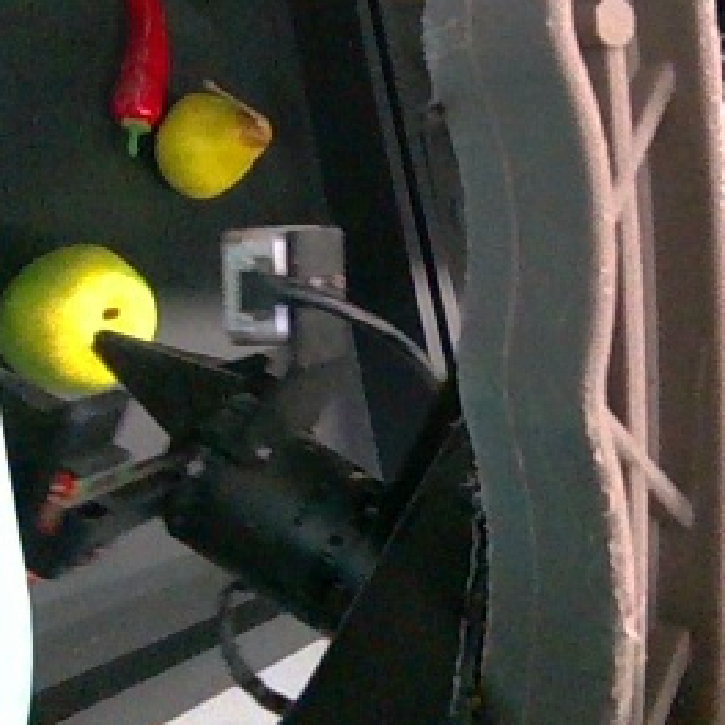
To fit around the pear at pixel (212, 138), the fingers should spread 2.5 inches.
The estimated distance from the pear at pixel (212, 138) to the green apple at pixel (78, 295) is 7.4 inches.
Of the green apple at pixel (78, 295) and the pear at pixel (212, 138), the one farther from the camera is the pear.
